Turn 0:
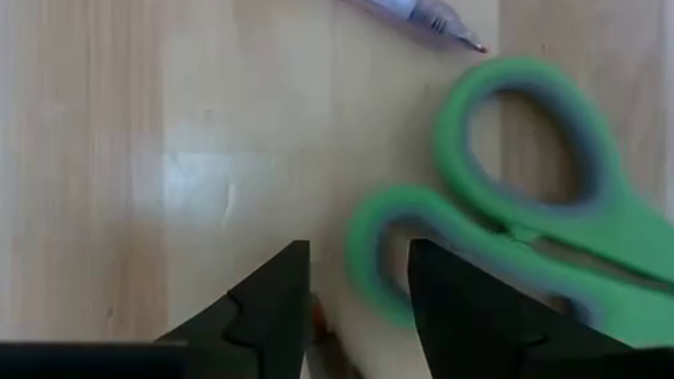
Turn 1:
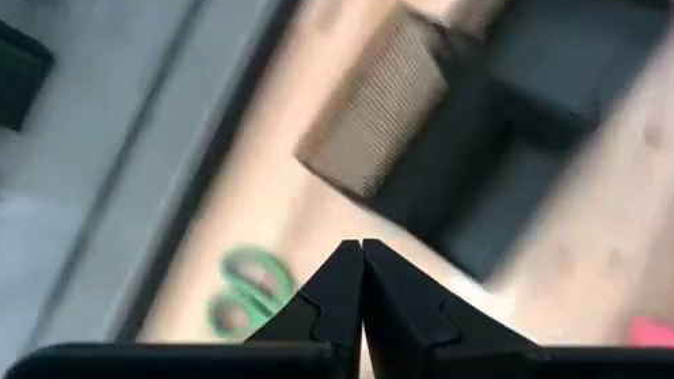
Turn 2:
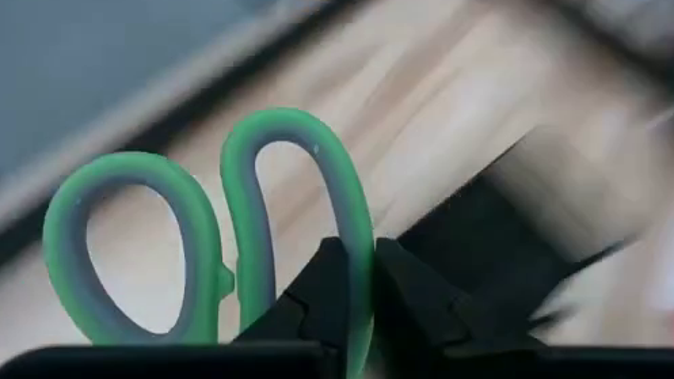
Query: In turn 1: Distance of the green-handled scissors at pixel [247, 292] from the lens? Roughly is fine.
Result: 35 cm
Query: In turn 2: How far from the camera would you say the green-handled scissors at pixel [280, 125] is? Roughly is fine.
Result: 11 cm
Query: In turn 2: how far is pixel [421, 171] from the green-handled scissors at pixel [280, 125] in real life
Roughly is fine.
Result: 29 cm
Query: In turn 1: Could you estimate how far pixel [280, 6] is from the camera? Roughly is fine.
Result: 41 cm
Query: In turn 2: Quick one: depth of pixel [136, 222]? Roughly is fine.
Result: 29 cm
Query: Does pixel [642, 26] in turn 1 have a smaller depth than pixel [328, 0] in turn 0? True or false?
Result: False
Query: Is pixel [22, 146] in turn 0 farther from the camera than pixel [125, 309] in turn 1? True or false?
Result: False
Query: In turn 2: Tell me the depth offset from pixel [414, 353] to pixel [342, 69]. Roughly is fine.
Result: 35 cm
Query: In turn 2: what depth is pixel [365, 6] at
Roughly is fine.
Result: 46 cm
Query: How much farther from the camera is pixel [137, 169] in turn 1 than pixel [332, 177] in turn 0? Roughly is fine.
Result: 161 cm
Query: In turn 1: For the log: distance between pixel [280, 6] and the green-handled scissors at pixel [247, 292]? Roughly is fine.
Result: 26 cm
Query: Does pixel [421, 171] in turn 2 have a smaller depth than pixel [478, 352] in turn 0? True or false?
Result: False
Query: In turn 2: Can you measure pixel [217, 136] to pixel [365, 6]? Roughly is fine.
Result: 23 cm
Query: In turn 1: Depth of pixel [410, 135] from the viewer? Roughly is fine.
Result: 33 cm
